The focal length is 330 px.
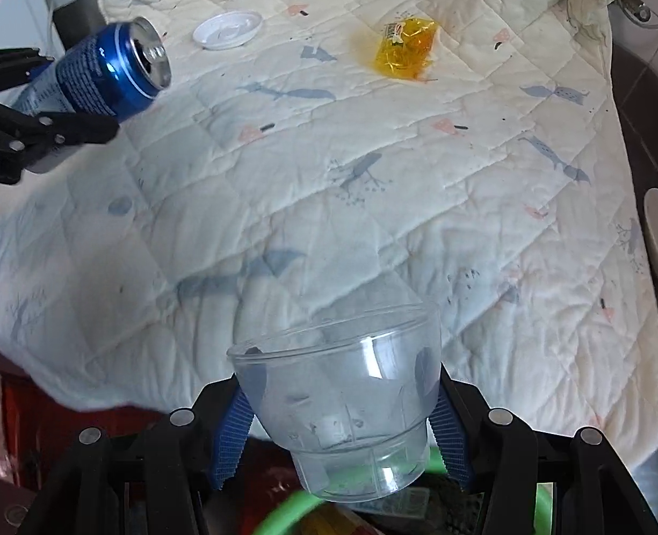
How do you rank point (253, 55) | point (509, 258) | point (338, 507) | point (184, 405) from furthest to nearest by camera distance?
1. point (253, 55)
2. point (338, 507)
3. point (509, 258)
4. point (184, 405)

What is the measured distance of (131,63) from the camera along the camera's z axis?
126 millimetres

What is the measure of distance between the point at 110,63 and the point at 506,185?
0.985 feet

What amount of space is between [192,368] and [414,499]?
0.953ft

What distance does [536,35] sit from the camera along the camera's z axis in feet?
0.89

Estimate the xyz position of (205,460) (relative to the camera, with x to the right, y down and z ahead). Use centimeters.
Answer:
(-3.0, 4.6, 6.6)

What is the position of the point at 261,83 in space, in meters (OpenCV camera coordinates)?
(-0.071, -0.192, 0.302)

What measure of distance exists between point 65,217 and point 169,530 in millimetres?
293

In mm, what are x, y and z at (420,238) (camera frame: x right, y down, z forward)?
(63, -20, 223)

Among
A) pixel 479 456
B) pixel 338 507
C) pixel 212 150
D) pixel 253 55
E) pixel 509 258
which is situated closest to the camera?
pixel 479 456

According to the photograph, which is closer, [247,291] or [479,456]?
[479,456]

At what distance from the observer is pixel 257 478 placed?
15.19 inches

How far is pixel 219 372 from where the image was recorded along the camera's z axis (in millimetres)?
181

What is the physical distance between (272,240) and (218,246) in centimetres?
3.8

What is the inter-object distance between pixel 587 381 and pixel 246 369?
0.768 ft

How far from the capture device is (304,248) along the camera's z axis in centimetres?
21.8

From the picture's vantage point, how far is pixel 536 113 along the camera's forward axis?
291 mm

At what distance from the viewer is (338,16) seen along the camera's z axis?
349 millimetres

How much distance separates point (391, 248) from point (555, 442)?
168 millimetres

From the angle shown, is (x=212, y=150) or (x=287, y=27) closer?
(x=212, y=150)

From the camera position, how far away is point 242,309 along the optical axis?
0.649ft

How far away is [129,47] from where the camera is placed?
122mm

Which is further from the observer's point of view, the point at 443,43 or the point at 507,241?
the point at 443,43
